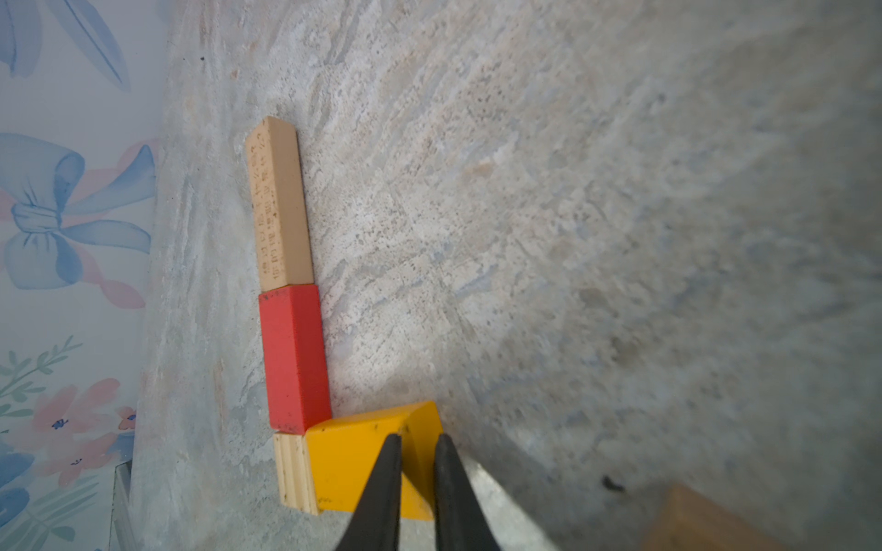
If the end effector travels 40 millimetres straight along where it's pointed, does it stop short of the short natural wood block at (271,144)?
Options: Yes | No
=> Yes
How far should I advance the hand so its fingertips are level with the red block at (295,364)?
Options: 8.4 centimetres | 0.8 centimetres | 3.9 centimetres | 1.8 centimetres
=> 3.9 centimetres
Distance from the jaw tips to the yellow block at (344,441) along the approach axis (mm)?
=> 13 millimetres.
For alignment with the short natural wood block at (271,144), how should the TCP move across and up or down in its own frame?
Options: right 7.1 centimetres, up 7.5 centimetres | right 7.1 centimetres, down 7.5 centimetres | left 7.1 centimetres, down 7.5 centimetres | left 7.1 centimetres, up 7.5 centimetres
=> left 7.1 centimetres, up 7.5 centimetres
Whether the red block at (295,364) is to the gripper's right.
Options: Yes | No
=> No
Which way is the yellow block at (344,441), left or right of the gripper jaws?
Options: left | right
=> left
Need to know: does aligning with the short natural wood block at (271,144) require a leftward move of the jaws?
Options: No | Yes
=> Yes
